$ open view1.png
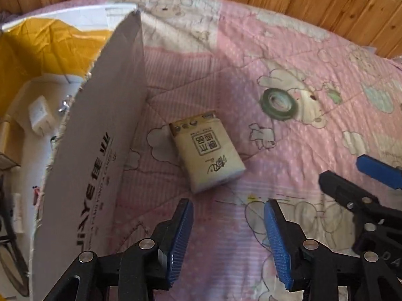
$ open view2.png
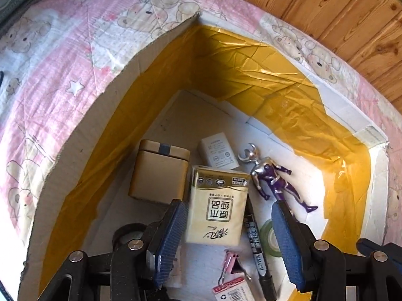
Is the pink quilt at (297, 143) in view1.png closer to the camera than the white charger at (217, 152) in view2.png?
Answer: Nope.
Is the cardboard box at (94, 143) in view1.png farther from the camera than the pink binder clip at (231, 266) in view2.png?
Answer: Nope.
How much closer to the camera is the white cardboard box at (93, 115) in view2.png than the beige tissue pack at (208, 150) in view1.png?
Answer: 3.8 in.
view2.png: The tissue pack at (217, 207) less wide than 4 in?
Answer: Yep.
